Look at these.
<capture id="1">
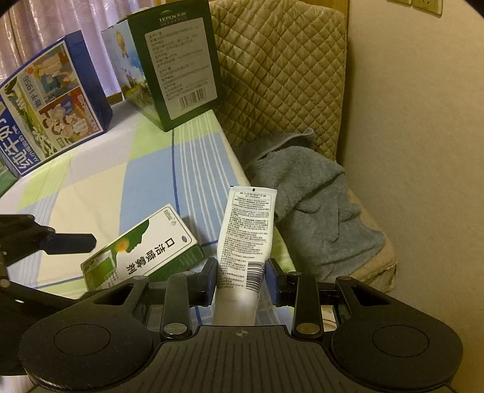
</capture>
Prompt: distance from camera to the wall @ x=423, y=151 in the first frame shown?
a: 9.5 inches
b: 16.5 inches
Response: b

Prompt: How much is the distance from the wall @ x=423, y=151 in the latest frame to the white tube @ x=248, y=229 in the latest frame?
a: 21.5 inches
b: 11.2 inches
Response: a

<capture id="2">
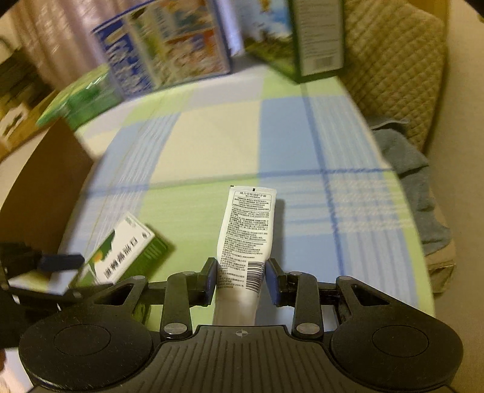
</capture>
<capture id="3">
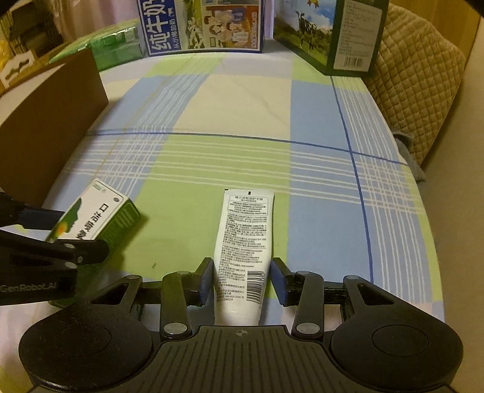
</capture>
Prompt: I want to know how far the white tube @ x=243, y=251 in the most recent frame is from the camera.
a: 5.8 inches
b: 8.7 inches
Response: a

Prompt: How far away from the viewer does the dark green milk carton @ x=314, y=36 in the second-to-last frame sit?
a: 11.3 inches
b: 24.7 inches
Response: a

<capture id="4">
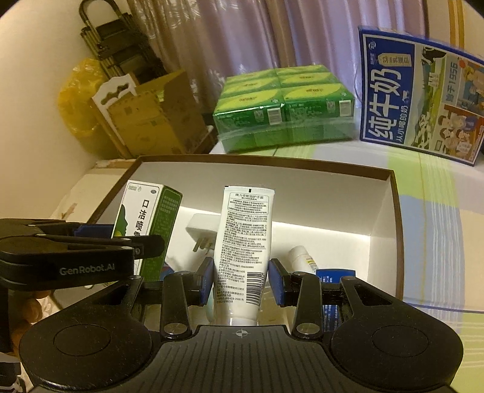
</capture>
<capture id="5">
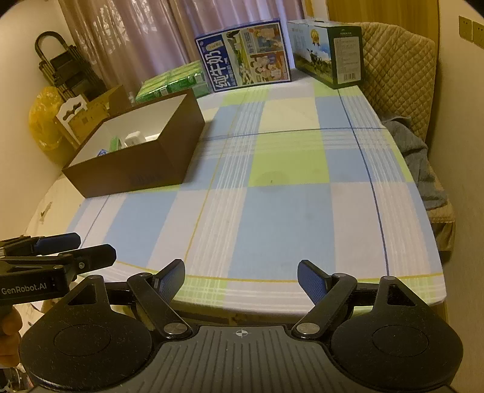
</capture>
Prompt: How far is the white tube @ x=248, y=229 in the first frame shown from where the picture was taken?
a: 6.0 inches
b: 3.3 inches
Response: a

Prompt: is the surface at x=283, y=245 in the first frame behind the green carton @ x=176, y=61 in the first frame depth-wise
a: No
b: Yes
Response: a

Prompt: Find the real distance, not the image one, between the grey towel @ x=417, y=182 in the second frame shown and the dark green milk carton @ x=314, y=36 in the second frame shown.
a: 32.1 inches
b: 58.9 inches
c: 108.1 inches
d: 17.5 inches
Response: d

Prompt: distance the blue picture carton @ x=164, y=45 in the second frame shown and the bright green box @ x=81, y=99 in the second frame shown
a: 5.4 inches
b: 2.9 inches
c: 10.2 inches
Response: c

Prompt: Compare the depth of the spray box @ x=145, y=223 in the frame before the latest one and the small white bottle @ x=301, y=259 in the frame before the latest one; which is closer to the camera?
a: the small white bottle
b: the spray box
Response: b

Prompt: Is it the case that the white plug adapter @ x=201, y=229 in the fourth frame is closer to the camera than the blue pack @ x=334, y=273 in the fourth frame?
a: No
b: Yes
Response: a

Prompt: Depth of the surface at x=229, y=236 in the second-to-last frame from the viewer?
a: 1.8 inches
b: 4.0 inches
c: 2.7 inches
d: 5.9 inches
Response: d

